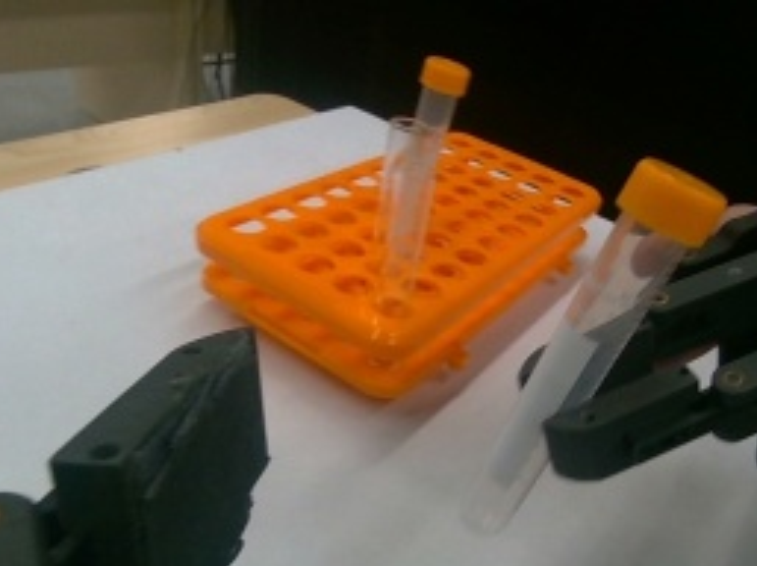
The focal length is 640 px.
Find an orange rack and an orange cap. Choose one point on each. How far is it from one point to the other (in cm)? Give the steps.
Orange rack: at (290, 246), depth ≈ 30.7 cm
Orange cap: at (667, 198), depth ≈ 13.2 cm
Gap across the image ≈ 12.2 cm
Depth gap = 30.7 - 13.2 = 17.5 cm
Straight-line distance = √(gap across the image² + depth gap²) = √(12.2² + 17.5²) = 21.3 cm
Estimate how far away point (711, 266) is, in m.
0.197
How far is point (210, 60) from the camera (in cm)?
170.6
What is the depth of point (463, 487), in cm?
27.2
